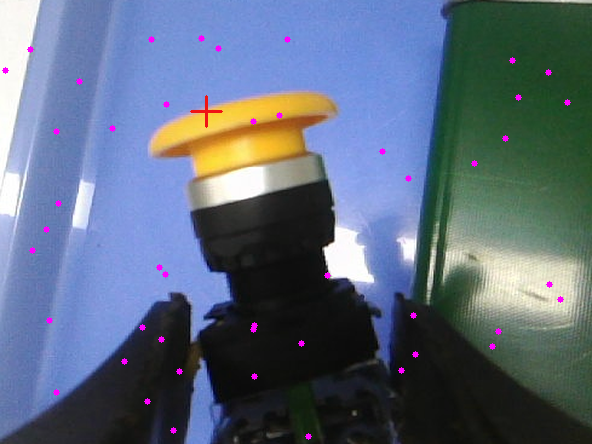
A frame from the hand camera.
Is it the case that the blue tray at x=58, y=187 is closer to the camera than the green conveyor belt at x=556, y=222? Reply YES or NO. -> NO
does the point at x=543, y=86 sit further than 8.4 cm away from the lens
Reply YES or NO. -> YES
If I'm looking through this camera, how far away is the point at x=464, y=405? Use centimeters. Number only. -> 9
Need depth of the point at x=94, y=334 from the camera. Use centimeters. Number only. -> 30
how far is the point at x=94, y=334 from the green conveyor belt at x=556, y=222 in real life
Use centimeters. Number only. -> 22
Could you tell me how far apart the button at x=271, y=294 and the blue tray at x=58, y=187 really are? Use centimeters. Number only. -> 23
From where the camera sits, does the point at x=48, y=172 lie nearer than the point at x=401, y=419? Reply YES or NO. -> NO
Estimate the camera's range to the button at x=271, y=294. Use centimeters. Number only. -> 11
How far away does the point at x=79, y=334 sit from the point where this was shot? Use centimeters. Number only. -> 30
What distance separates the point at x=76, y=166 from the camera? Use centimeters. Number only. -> 31
